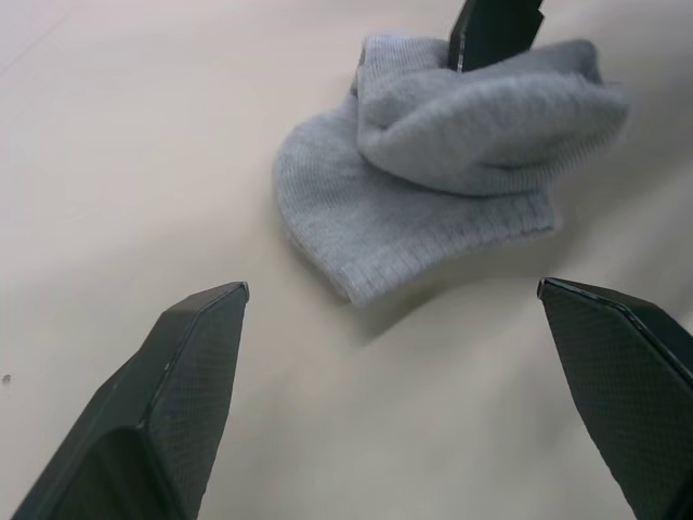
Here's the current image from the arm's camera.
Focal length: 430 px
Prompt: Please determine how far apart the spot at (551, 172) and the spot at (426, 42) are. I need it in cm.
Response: The estimated distance from the spot at (426, 42) to the spot at (551, 172) is 7.7 cm.

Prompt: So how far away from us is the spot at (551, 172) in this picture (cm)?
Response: The z-distance from the camera to the spot at (551, 172) is 13.5 cm.

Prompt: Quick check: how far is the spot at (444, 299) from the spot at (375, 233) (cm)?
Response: In the real scene, the spot at (444, 299) and the spot at (375, 233) are separated by 3.3 cm, point to point.

